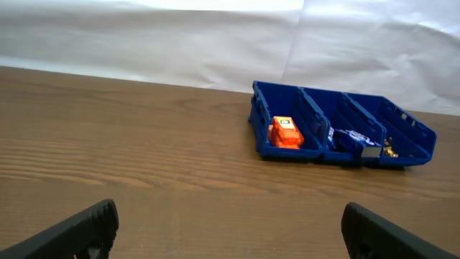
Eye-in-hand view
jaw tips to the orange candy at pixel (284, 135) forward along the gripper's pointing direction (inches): 10.7
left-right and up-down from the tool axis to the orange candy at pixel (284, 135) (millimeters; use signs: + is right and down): +80, +104
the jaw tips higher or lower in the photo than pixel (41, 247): higher
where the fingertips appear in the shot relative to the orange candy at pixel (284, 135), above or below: below
